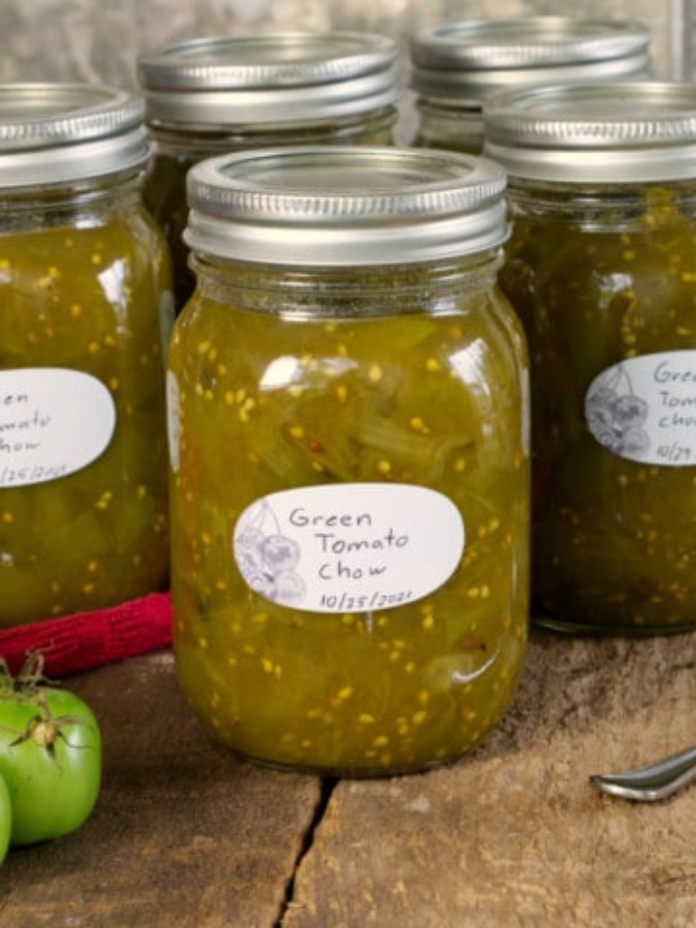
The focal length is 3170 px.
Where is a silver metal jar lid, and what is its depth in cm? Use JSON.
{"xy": [343, 207], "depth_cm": 68.6}
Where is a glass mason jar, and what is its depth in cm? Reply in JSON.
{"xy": [348, 461], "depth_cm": 69.6}
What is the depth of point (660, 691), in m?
0.77
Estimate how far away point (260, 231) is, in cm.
69.4
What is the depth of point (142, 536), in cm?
79.5
